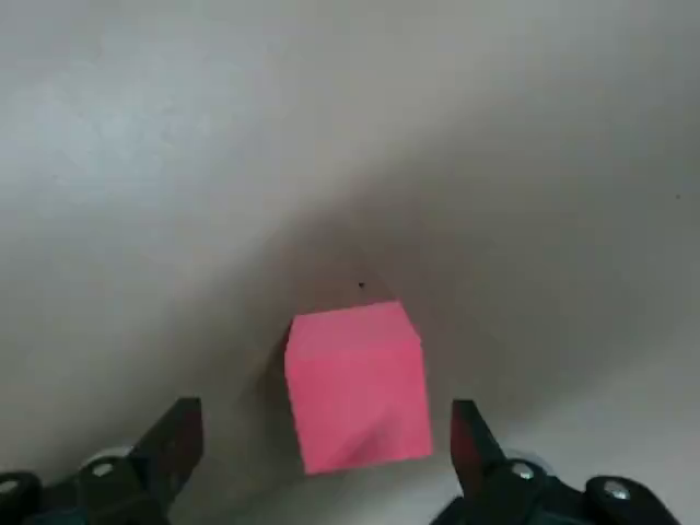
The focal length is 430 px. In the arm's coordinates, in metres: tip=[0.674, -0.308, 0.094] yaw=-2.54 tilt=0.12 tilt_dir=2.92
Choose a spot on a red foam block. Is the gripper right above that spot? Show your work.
Red foam block: pixel (358, 385)
Where the gripper would land: (328, 368)
Error right in the picture ≈ 0.012 m
Error up in the picture ≈ -0.008 m
Picture right, in the arm's axes = (cos(yaw), sin(yaw)) = (cos(-2.54), sin(-2.54)) = (-0.824, -0.566)
Picture up, in the arm's axes = (-sin(yaw), cos(yaw)) = (0.566, -0.824)
Move = error right · picture right + error up · picture up = 0.012 · (-0.824, -0.566) + (-0.008) · (0.566, -0.824) = (-0.014, 0.000) m
Goal = tip + move = (0.674, -0.308) + (-0.014, 0.000) = (0.660, -0.308) m
Length of the move = √((-0.014)² + 0.000²) = 0.014 m
Lined up (within 0.02 m)? 0.014 < 0.02, so yes
